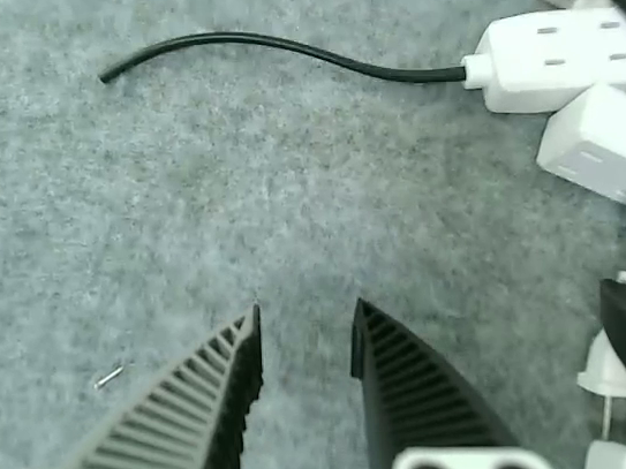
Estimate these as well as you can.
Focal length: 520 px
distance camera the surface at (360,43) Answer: Somewhere near 7.5 in.
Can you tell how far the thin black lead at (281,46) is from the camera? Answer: The camera is 7.3 in from the thin black lead at (281,46).
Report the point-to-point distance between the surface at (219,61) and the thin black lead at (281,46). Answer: About 0.9 in.
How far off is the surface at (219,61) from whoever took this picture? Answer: It's roughly 7.3 in from the lens.
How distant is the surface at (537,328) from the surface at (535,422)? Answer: My estimate is 1.2 in.
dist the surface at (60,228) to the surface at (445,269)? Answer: approx 5.0 in
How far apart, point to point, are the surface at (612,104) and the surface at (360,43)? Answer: My estimate is 3.4 in.
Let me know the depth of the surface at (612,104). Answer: Depth: 6.3 in.
